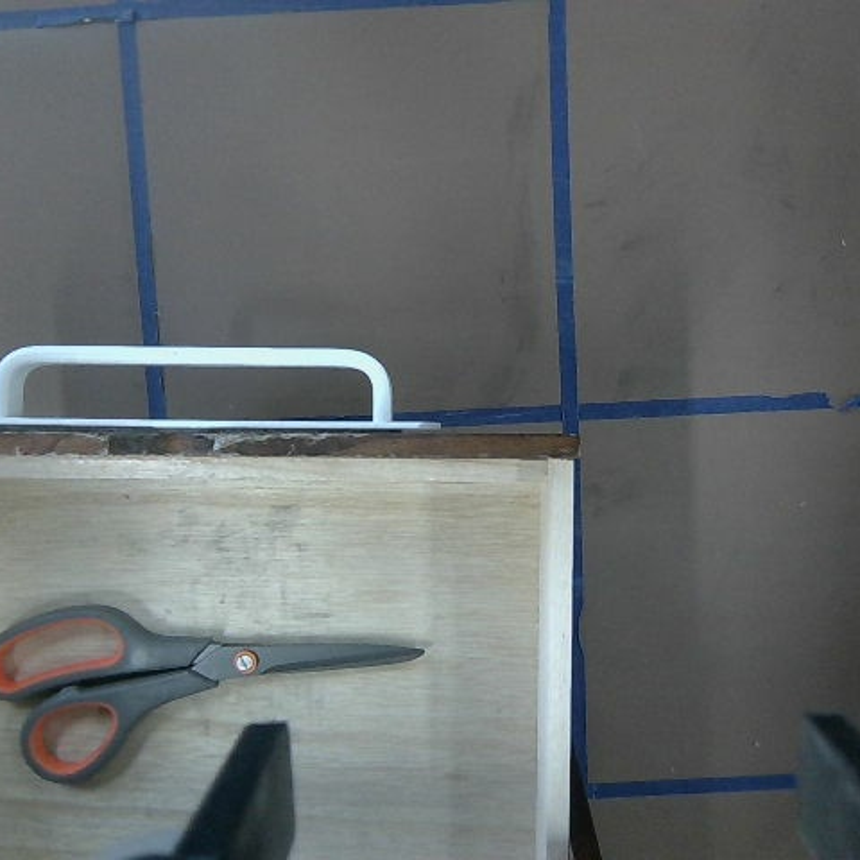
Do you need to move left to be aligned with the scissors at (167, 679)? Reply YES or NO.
YES
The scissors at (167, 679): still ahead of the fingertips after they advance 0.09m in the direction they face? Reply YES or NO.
YES
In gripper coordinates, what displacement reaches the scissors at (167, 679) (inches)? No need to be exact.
left: 6in, down: 3in and forward: 8in
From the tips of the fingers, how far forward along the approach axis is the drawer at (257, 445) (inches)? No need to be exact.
6in
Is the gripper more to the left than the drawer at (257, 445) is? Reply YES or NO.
NO
